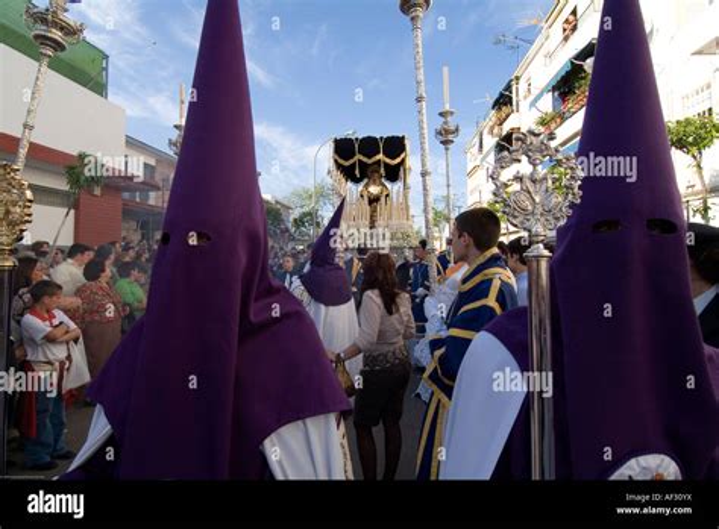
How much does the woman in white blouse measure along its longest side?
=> 1.5 meters
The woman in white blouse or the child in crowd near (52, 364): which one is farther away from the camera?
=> the child in crowd
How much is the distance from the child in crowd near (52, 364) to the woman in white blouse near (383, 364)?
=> 2.5 meters
